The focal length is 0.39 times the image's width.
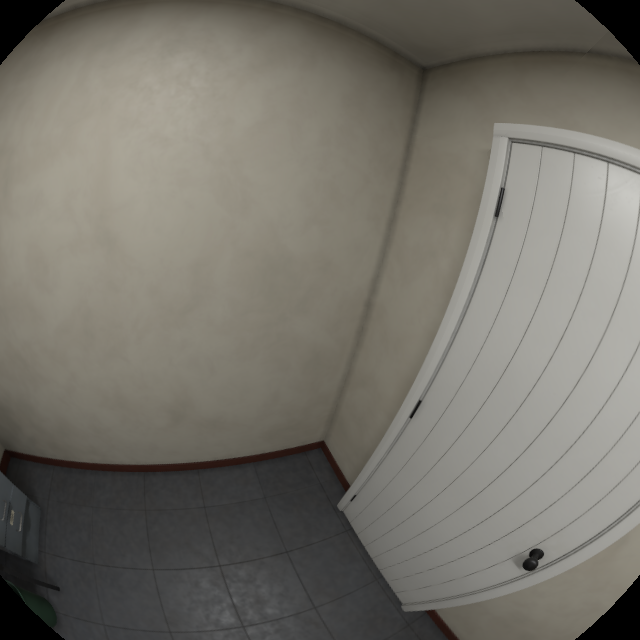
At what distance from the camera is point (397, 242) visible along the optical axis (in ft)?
3.37

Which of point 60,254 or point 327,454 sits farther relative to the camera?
point 327,454

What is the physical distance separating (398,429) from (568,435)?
64.1 centimetres

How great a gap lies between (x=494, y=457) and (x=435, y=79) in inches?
58.92

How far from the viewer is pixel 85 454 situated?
2.902ft

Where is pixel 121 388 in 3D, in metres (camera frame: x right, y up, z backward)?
(-0.925, -0.319, -0.857)

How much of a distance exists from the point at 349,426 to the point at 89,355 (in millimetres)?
1444

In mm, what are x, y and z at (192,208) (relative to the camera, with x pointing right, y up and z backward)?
(-430, 376, -696)

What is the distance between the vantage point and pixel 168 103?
466 mm

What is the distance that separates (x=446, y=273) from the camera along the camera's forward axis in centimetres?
80.9

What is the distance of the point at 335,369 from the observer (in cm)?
136.3

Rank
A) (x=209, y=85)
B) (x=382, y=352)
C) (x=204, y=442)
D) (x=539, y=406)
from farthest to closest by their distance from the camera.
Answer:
(x=204, y=442) → (x=382, y=352) → (x=209, y=85) → (x=539, y=406)

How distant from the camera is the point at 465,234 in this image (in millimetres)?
718

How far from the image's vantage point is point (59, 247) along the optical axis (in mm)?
499

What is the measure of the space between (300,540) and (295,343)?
3.934 ft

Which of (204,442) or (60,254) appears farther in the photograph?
(204,442)

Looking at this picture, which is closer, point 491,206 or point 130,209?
point 491,206

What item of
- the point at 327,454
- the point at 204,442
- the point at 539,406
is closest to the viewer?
the point at 539,406

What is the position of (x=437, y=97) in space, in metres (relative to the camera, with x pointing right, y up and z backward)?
(0.511, 0.968, -0.672)

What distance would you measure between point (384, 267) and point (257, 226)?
0.61 metres

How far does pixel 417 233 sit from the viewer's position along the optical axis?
3.015 ft

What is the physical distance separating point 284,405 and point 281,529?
808mm

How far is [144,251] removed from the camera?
26.93 inches
